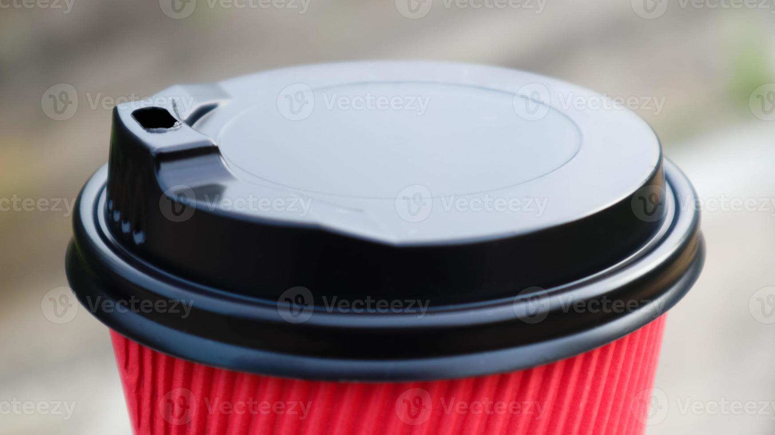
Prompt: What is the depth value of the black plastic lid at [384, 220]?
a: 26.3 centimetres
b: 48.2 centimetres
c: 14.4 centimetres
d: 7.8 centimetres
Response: c

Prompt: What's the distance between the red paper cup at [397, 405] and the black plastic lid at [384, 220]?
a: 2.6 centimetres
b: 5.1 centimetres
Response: a

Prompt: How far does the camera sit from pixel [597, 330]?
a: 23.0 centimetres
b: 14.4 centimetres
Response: b

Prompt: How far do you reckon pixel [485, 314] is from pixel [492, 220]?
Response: 1.4 centimetres

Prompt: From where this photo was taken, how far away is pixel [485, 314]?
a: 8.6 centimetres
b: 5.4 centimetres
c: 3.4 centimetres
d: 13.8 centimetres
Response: d

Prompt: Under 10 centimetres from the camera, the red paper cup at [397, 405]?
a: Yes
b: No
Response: b

